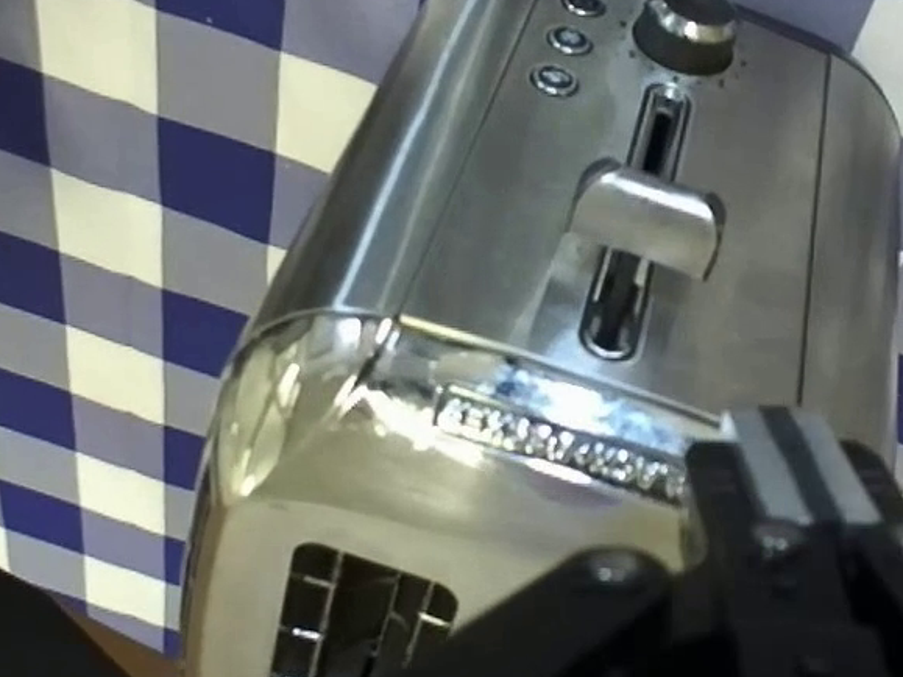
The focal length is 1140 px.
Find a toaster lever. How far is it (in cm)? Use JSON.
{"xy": [651, 217], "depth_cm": 22.2}
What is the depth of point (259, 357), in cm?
23.7
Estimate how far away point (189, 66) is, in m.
0.40
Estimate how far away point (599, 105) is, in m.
0.28
